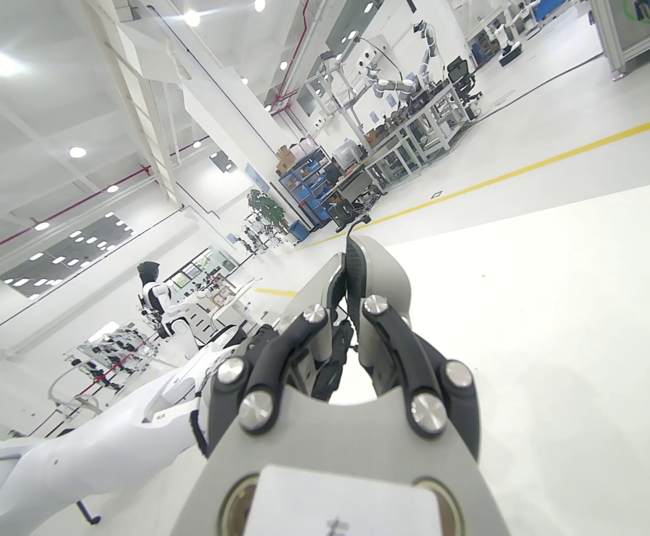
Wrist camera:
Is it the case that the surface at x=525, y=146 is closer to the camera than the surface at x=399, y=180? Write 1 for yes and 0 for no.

1

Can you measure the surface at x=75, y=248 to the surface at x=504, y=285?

8.55 meters

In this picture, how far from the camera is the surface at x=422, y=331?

0.42 meters

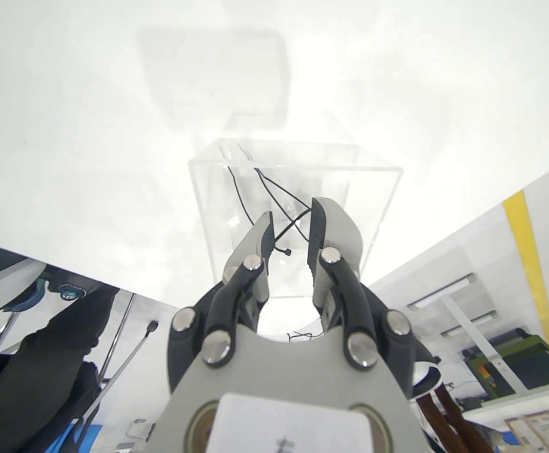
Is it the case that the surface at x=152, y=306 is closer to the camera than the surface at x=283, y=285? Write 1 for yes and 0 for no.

0

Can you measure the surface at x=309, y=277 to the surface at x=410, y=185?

0.12 meters

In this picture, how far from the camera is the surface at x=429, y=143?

0.13 meters

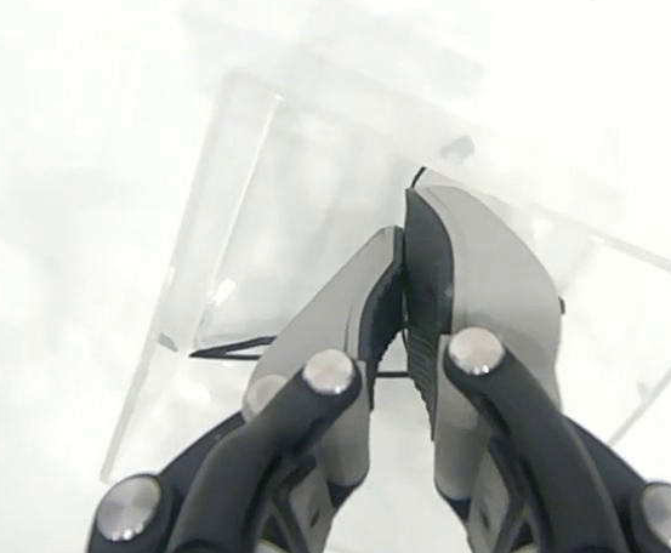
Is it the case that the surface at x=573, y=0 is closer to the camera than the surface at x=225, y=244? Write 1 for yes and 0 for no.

1

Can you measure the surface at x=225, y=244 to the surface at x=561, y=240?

0.09 meters

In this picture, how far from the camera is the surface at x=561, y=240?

0.13 meters

